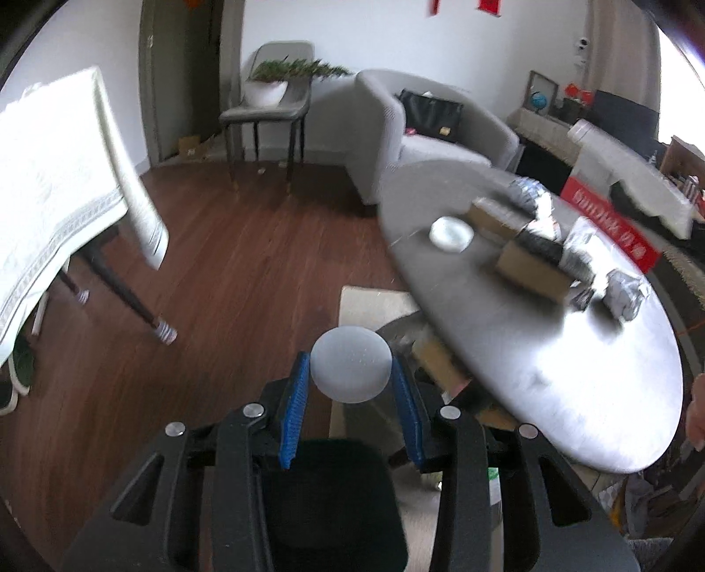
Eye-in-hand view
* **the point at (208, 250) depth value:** 37.3 in
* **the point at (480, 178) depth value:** 13.2 in
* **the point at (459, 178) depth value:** 12.5 in
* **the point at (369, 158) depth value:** 38.8 in
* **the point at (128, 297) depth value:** 19.3 in
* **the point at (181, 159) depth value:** 64.5 in
